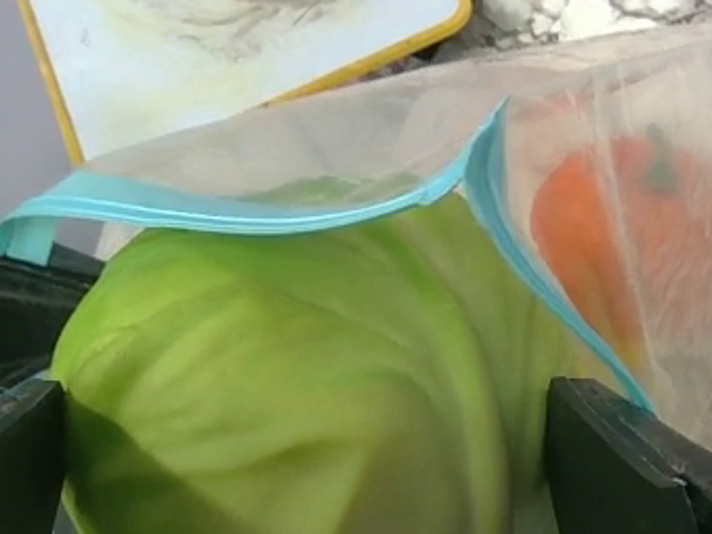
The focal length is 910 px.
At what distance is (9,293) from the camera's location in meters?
0.185

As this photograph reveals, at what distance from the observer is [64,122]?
1.485ft

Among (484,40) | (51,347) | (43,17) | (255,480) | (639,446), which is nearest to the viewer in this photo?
(639,446)

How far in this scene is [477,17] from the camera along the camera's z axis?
48.0cm

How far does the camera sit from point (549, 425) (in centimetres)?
14.3

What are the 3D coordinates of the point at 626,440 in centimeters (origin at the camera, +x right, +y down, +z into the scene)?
(3.3, 2.1, 11.2)

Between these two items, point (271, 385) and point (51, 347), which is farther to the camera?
point (51, 347)

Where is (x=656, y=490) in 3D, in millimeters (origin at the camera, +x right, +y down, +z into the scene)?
(32, 24, 97)

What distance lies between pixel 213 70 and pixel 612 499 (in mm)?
380

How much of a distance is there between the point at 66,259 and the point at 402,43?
0.935 ft

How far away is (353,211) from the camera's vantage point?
136 millimetres

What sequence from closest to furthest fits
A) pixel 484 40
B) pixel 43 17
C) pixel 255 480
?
pixel 255 480 < pixel 484 40 < pixel 43 17

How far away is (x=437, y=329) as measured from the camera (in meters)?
0.136

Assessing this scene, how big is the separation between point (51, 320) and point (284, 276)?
0.073 metres

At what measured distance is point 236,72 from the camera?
45.2cm

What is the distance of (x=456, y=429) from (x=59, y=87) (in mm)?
393

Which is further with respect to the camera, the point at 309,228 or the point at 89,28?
the point at 89,28

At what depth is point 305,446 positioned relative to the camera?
12.9 centimetres

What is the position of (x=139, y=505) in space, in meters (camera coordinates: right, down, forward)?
(-0.032, 0.036, 0.135)

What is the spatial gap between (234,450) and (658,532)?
61 mm

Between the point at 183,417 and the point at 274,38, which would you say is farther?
the point at 274,38

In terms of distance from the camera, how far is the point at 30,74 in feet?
2.500

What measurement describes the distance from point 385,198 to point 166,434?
4.8cm
